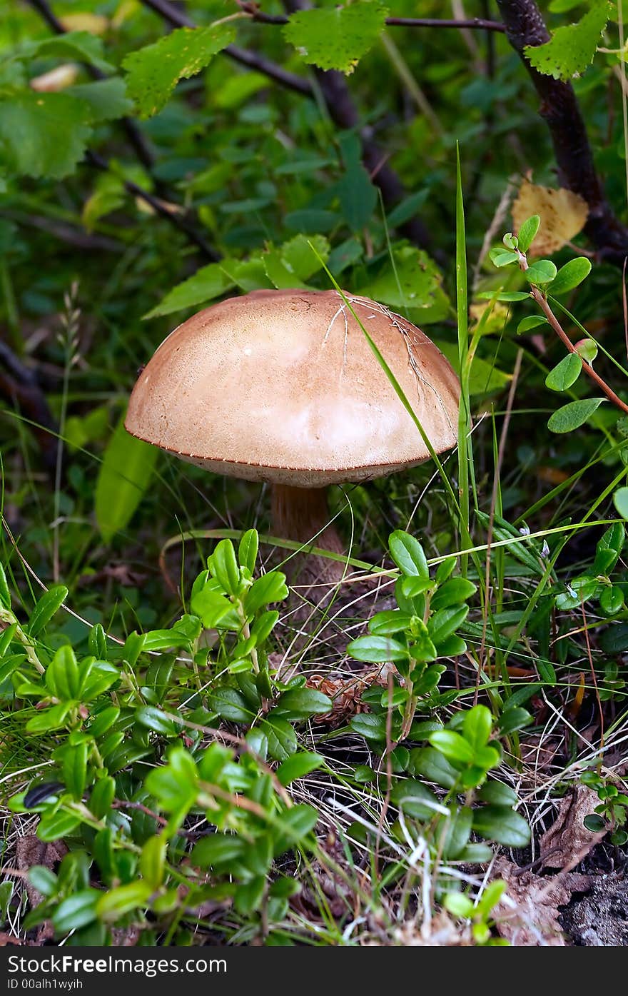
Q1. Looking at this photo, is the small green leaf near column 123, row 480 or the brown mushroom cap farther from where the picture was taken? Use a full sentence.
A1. For the small green leaf near column 123, row 480 versus the brown mushroom cap, the deeper object is the small green leaf.

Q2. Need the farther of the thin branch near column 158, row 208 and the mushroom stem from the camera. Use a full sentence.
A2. Of the two, the thin branch near column 158, row 208 and the mushroom stem, the farther is the thin branch.

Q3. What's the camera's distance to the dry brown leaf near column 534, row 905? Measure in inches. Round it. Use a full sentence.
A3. The picture puts the dry brown leaf near column 534, row 905 at a depth of 11 inches.

